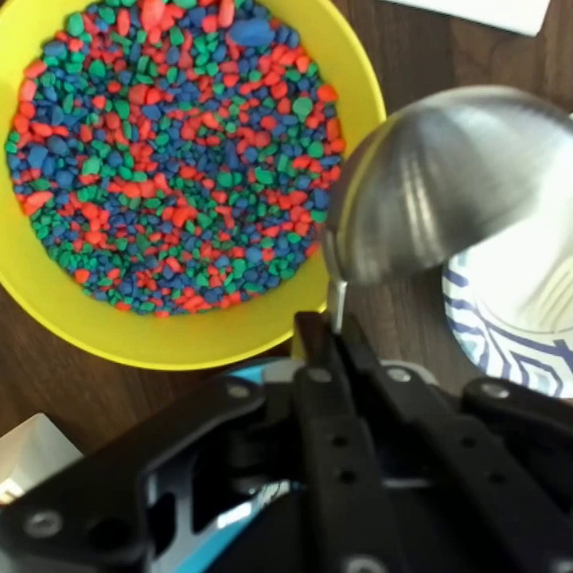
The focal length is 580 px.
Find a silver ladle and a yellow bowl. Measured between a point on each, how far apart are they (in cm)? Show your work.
Silver ladle: pixel (480, 152), depth ≈ 12.6 cm
Yellow bowl: pixel (190, 341), depth ≈ 27.6 cm
Gap in the image plane ≈ 8.8 cm
Depth gap = 27.6 − 12.6 = 15.0 cm
Straight-line distance = √(gap in the image plane² + depth gap²) = √(8.8² + 15.0²) = 17.4 cm
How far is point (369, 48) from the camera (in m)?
0.284
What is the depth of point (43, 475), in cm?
31.3
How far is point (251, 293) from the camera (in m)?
0.282
